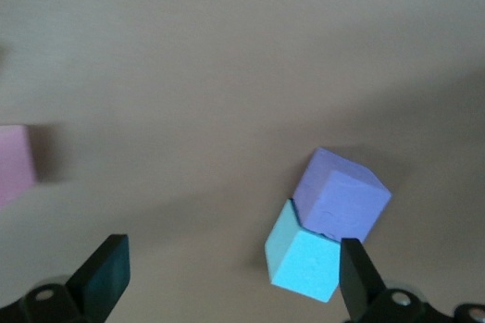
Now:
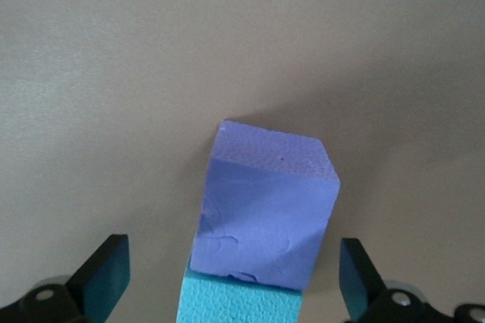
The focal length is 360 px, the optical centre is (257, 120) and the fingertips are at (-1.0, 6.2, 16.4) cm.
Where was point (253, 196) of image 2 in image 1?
[346, 193]
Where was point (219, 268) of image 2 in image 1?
[319, 229]
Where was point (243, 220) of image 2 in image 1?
[337, 204]
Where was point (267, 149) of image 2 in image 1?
[349, 170]
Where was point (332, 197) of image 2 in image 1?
[384, 201]
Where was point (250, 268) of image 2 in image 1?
[334, 232]
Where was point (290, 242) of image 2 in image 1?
[357, 221]
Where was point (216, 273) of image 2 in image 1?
[316, 231]
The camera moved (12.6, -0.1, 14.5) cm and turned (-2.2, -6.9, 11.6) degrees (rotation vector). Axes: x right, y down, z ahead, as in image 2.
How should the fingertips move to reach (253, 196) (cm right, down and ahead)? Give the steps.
Match in image 1: (346, 193)
Lens distortion: small
Without the rotation = (346, 193) rotated by (2.2, 6.9, -11.6) degrees = (405, 157)
Parallax in x = 405 - 253 = 152 px
Pixels from centre = 405 - 257 = 148 px
Depth = (focal length × move right - pixels from centre × move ahead) / parallax = (360 × 12.6 - 148 × 14.5) / 152 = (4536 - 2146) / 152 = 2390 / 152 = 15.7 cm
Right of the camera = (x - centre x) × depth / focal length = (253 - 257) × 15.7 / 360 = -0.2 cm
Down from the camera = (y - centre y) × depth / focal length = (196 - 120) × 15.7 / 360 = 3.3 cm
Offset = (right, down, depth) - fingertips = (-0.2, 3.3, 15.7) - (-1.0, 6.2, 16.4) = (0.8, -2.9, -0.7) cm
Is that point where the fingertips would close? no
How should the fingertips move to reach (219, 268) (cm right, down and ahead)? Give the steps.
Match in image 1: (319, 229)
Lens distortion: small
Without the rotation = (319, 229) rotated by (2.2, 6.9, -11.6) degrees = (384, 198)
Parallax in x = 384 - 219 = 165 px
Pixels from centre = 384 - 257 = 127 px
Depth = (focal length × move right - pixels from centre × move ahead) / parallax = (360 × 12.6 - 127 × 14.5) / 165 = (4536 - 1841.5) / 165 = 2694.5 / 165 = 16.3 cm
Right of the camera = (x - centre x) × depth / focal length = (219 - 257) × 16.3 / 360 = -1.7 cm
Down from the camera = (y - centre y) × depth / focal length = (268 - 120) × 16.3 / 360 = 6.7 cm
Offset = (right, down, depth) - fingertips = (-1.7, 6.7, 16.3) - (-1.0, 6.2, 16.4) = (-0.7, 0.5, -0.1) cm
Is that point where the fingertips would close? yes
